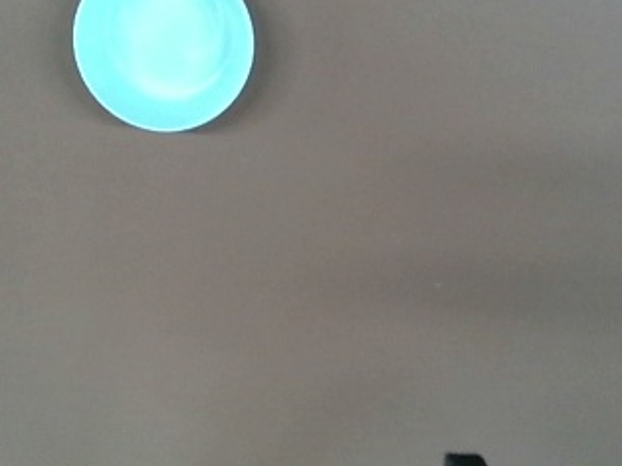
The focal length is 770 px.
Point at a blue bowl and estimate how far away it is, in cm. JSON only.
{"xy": [163, 28], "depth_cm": 54.8}
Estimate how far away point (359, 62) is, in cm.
56.0
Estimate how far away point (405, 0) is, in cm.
54.7
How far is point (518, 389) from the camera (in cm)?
64.5
